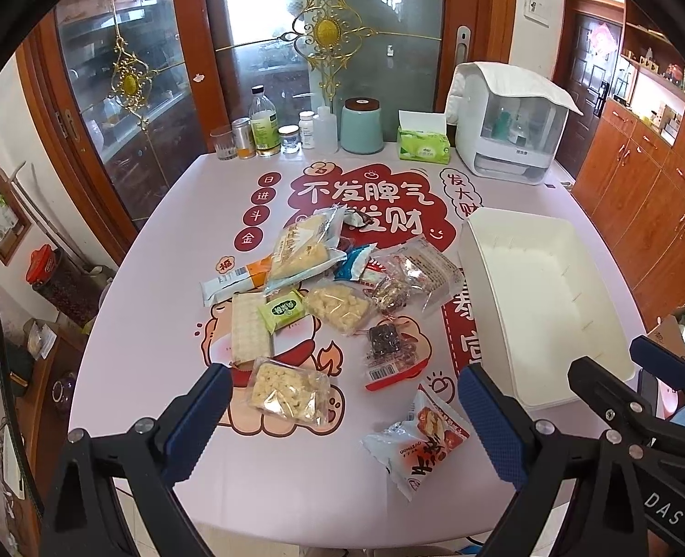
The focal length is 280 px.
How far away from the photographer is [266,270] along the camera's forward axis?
16.71 inches

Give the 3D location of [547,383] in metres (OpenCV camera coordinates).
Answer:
(0.298, 0.148, 0.309)

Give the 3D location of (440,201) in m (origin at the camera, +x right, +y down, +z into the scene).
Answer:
(0.206, -0.163, 0.555)

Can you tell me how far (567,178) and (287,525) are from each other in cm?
321.2

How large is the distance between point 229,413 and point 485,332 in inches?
13.80

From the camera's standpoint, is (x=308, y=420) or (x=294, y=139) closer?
(x=308, y=420)

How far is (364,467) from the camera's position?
0.270 metres

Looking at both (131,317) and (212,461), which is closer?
(212,461)

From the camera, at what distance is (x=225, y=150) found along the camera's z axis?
0.692 meters

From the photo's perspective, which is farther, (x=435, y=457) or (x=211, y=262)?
(x=211, y=262)

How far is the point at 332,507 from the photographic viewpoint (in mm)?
240

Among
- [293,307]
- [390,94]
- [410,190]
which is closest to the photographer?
[293,307]

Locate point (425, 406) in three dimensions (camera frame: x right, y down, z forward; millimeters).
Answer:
(89, 136, 272)

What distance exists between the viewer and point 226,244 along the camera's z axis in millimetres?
493

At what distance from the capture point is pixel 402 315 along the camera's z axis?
1.296ft

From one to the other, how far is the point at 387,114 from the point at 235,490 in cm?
88.7

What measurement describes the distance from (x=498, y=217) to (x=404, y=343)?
267mm

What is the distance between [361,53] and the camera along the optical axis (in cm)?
56.0

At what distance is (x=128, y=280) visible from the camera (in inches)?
17.82

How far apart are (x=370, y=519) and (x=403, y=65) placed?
914 mm

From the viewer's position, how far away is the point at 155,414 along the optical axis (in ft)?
0.983

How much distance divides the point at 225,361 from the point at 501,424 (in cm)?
36.1

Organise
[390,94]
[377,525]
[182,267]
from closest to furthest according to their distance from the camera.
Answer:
[377,525]
[182,267]
[390,94]
